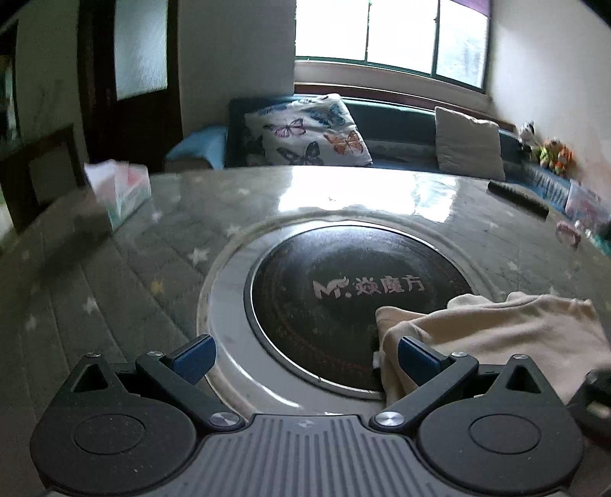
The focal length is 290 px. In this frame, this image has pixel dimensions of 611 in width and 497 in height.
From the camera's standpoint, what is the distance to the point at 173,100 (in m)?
1.532

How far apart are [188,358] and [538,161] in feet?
8.571

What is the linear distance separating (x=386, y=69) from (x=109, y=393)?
2792mm

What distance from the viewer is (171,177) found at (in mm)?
469

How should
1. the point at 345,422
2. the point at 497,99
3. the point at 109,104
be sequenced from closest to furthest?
the point at 345,422 → the point at 109,104 → the point at 497,99

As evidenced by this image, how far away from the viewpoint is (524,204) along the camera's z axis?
479 millimetres

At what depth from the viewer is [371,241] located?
329 millimetres

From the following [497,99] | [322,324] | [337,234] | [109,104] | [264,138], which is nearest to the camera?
[322,324]

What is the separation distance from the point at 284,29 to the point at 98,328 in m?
1.956

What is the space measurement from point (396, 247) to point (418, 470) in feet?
0.990

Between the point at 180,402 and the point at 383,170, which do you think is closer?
the point at 180,402

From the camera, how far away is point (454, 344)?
0.191 meters

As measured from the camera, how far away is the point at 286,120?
138.2cm

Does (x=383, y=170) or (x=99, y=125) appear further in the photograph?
(x=99, y=125)

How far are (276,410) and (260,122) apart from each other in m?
1.526

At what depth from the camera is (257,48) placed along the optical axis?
1391 mm

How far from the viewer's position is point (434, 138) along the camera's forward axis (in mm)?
1709

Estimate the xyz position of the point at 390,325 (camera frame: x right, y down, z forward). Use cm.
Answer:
(6.2, 4.4, 20.7)

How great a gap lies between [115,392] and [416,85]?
2.895 meters

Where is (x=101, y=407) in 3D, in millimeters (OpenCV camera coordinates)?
(-52, 35, 50)

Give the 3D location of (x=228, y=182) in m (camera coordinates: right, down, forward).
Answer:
(-0.135, -0.145, 0.447)

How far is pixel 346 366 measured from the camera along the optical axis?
7.75 inches

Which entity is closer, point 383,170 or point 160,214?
point 160,214
